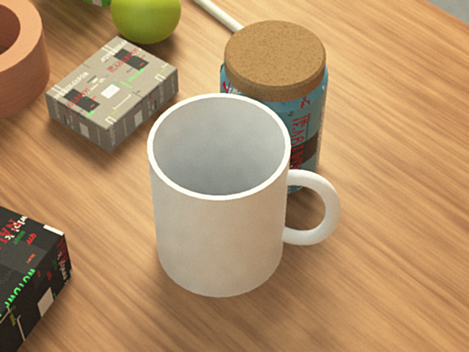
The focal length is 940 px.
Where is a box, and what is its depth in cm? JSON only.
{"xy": [112, 93], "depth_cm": 73.0}
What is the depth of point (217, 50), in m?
0.80
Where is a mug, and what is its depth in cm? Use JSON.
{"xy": [226, 164], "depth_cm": 66.8}
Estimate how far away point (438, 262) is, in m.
0.66
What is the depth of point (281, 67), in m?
0.62
